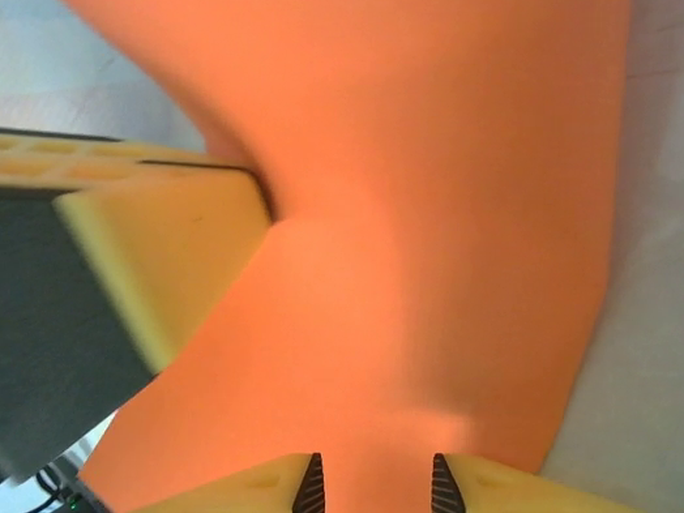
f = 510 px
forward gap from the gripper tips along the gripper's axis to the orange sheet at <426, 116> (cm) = 1.4
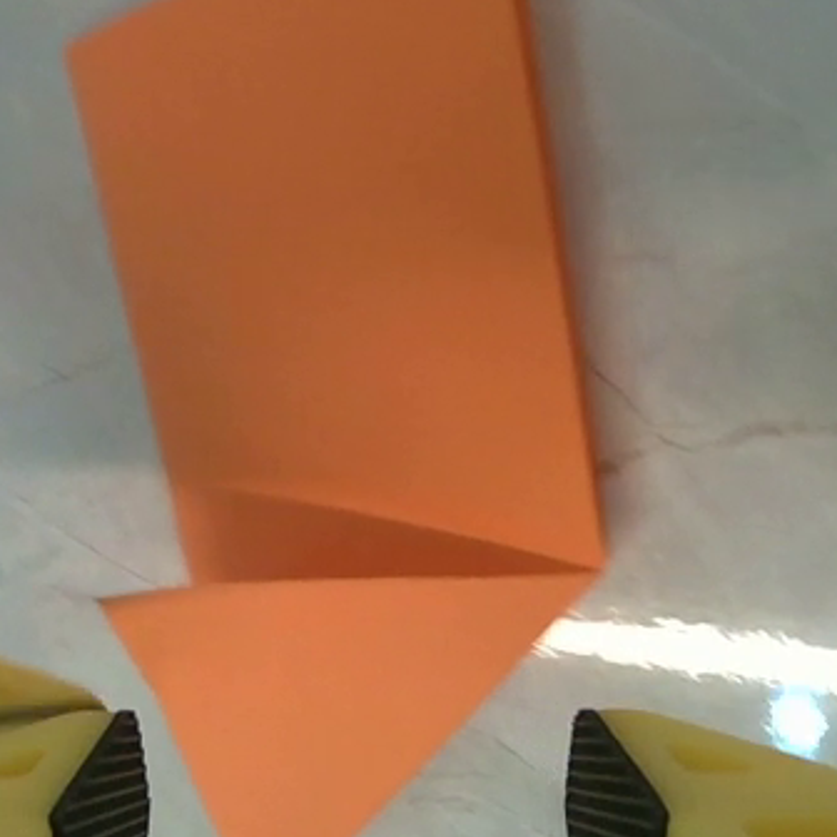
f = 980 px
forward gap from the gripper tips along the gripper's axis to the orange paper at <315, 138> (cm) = 9.4
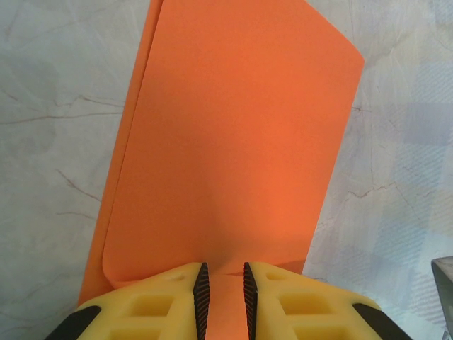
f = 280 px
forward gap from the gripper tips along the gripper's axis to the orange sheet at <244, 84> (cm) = 2.7
